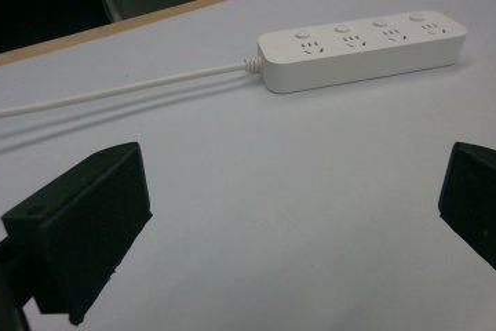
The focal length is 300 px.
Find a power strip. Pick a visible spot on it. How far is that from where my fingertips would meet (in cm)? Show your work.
Where the fingertips would meet: at (286, 152), depth ≈ 10.8 cm
Power strip: at (360, 47), depth ≈ 27.8 cm
Ahead = object depth − fingertip depth = 27.8 − 10.8 = 17.0 cm
Right of the fingertips ≈ 7.7 cm
Down from the fingertips ≈ -10.6 cm
Total distance = √(ahead² + right² + down²) = √(17.0² + 7.7² + (-10.6)²) = 21.5 cm
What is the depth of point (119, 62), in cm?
34.5
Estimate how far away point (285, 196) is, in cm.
20.1
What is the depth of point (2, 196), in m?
0.214
